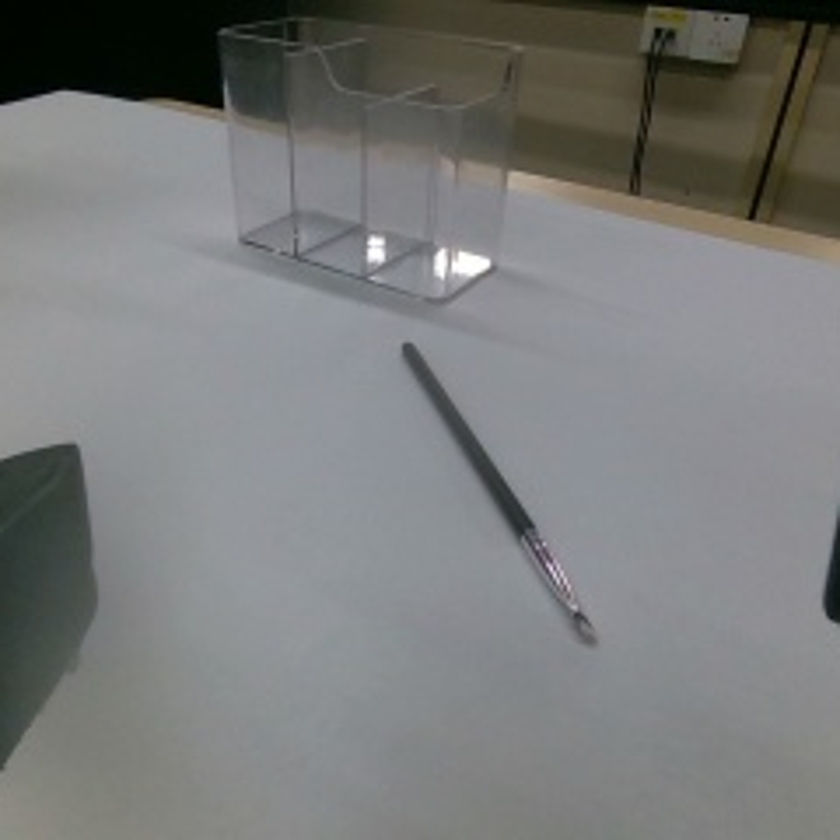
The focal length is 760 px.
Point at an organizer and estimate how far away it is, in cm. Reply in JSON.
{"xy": [369, 106], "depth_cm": 30.8}
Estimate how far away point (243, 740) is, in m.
0.17
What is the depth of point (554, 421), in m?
0.27
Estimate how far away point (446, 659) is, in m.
0.18
